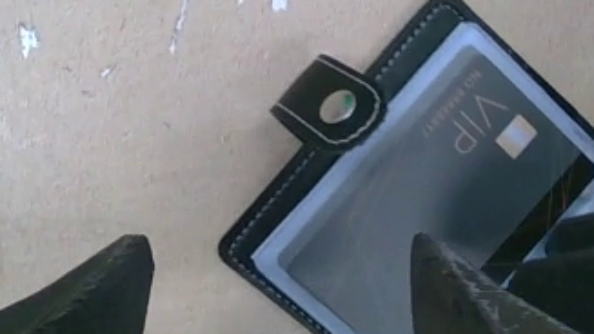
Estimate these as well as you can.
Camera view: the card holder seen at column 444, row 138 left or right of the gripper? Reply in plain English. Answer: I'd say right.
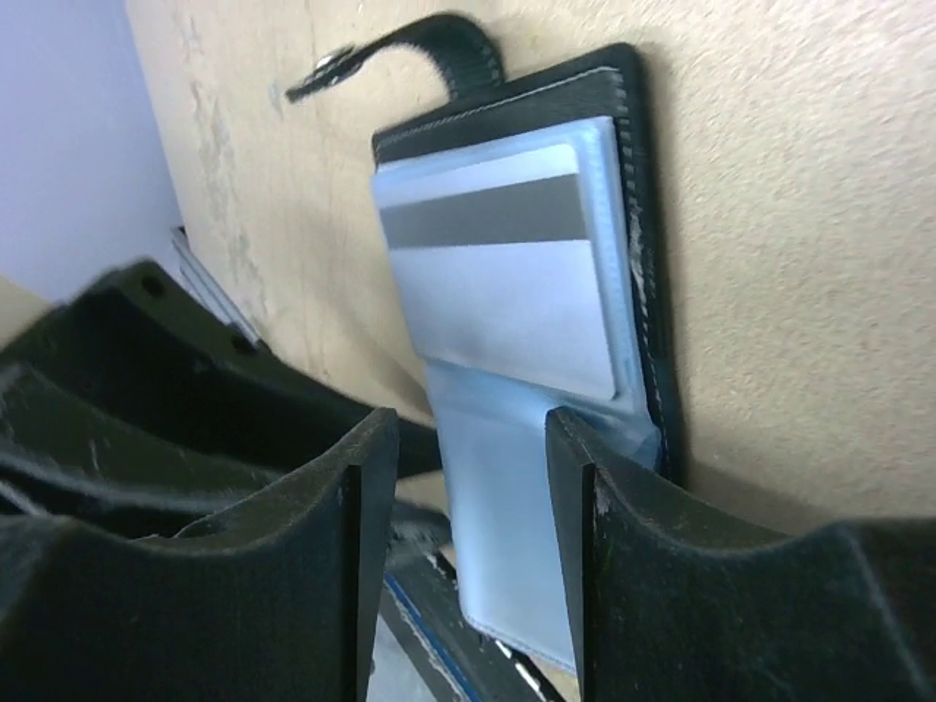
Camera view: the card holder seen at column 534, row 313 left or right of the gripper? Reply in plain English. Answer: I'd say right.
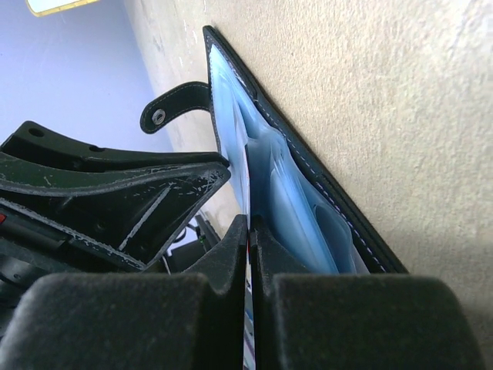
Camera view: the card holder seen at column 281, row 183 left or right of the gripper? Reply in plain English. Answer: I'd say right.
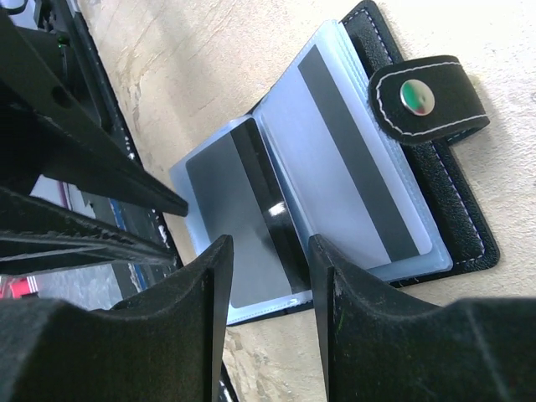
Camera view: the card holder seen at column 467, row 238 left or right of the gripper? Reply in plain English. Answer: I'd say right.
